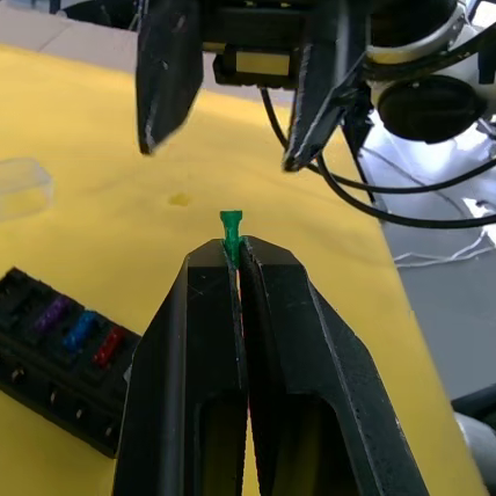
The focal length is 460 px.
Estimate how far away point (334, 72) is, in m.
0.12
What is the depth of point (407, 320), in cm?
29.3
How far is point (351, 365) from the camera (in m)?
0.06
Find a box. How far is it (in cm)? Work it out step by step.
Position in the image: (50, 352)
Opposite edges: (25, 404), (85, 308)
Size in pixels = √((85 - 25)² + (404 - 308)²) = 113 px
Physical size ≈ 4.7 cm
Distance from the camera = focal length · physical size / size in pixels = 460 · 4.7 / 113 = 19.1 cm
